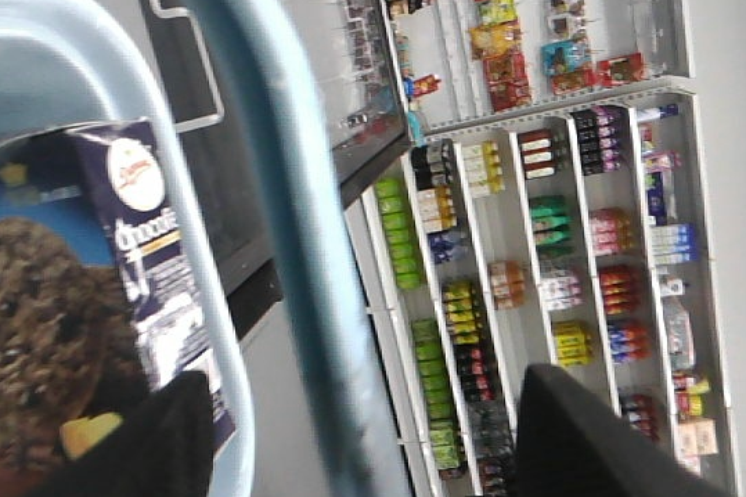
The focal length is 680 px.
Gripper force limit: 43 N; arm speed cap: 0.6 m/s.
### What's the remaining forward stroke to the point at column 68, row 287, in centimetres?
~9.1 cm

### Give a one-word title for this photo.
Shopping

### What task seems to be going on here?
Handling groceries in a shop

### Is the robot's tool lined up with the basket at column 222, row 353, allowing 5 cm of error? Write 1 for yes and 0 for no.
0

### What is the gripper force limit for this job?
43 N

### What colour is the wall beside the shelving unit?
White

